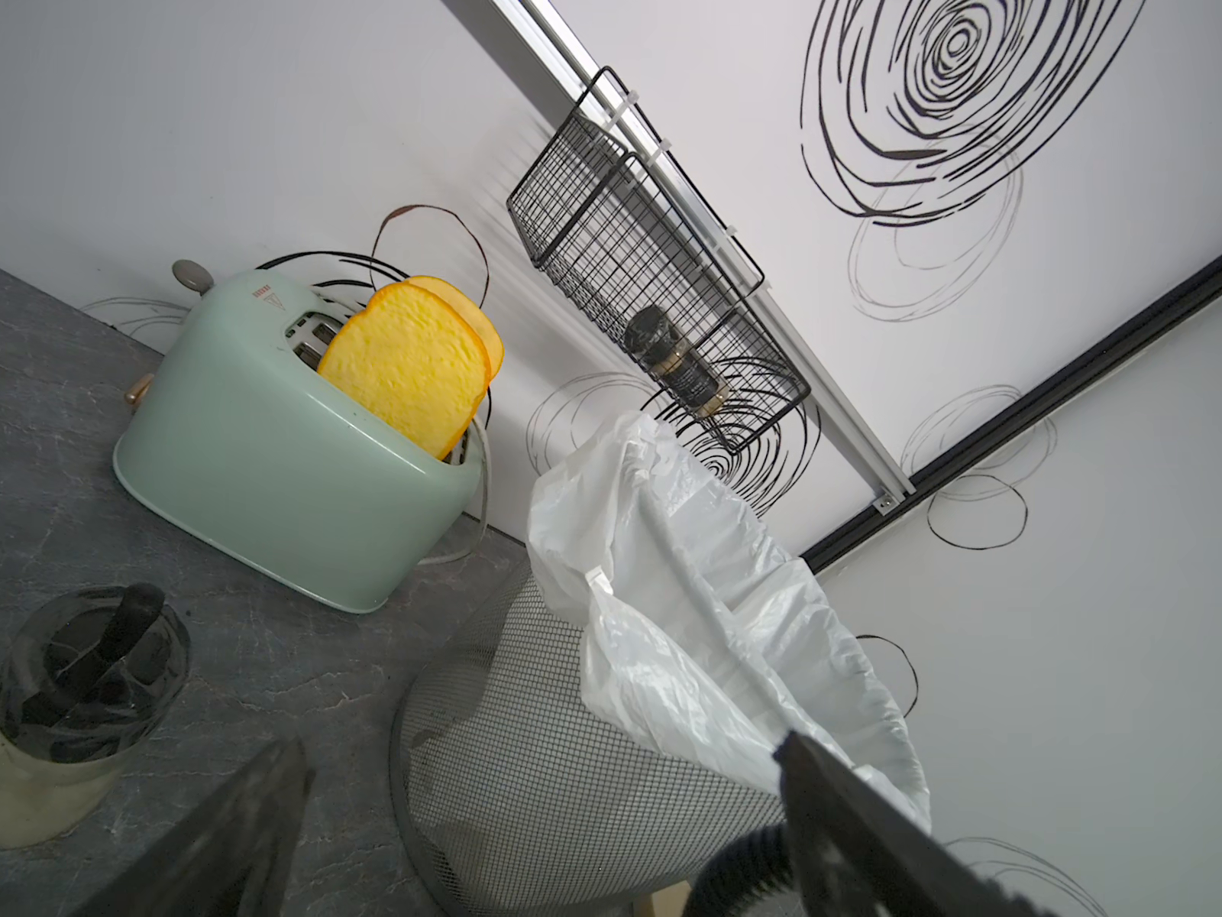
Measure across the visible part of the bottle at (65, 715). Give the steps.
Actual size ≈ 5.9 cm
Endpoints: (0, 668), (128, 761)
Apparent size = √((128 - 0)² + (761 - 668)²) = 158 px
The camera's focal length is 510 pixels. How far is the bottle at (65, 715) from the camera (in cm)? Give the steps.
Depth = focal length · actual size / apparent size = 510 · 5.9 / 158 = 19.0 cm
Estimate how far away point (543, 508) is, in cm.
28.5
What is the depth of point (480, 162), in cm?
47.1
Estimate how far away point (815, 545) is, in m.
0.903
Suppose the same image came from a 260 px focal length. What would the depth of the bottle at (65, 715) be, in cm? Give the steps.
Depth = focal length · actual size / apparent size = 260 · 5.9 / 158 = 9.7 cm
